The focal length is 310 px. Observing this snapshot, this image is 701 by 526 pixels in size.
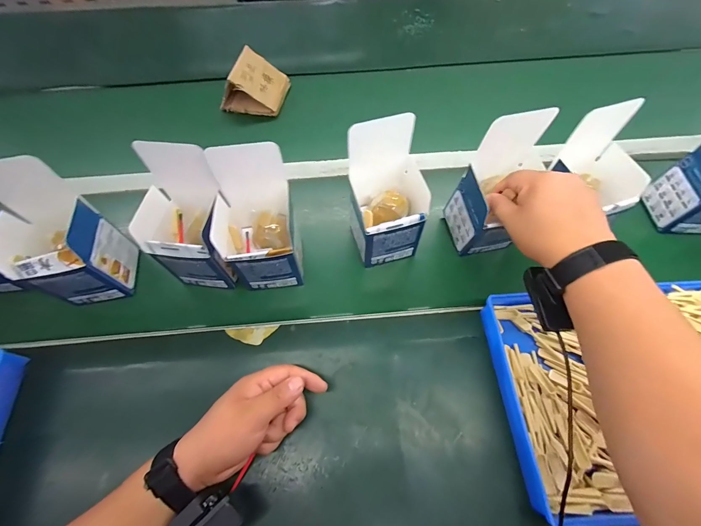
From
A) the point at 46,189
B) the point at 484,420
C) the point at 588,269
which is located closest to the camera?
the point at 588,269

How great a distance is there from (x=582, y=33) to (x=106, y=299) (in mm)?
1171

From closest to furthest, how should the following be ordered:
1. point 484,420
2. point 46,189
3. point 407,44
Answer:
point 484,420 < point 46,189 < point 407,44

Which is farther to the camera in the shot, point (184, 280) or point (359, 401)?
point (184, 280)

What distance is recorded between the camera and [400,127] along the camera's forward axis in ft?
1.192

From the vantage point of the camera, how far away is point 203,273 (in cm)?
41.4

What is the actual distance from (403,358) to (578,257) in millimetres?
220

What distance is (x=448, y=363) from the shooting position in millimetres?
394

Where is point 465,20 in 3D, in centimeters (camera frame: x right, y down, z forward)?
(28.4, -59.7, 76.8)

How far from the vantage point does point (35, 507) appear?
13.93 inches

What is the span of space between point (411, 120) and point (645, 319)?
0.288 metres

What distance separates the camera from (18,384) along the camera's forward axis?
0.375 metres

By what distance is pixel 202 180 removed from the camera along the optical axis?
1.234ft

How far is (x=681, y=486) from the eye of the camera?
0.199 m

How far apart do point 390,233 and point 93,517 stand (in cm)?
40.3

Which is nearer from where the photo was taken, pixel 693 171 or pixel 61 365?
pixel 61 365

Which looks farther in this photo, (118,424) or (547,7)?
(547,7)

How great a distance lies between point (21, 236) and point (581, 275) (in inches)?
23.83

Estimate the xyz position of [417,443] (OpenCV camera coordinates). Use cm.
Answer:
(7.7, 20.9, 36.0)

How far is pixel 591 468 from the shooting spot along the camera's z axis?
322 mm

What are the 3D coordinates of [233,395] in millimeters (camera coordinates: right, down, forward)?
(-118, 133, 314)

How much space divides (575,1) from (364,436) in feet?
3.725

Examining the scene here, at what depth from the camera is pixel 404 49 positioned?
734 millimetres
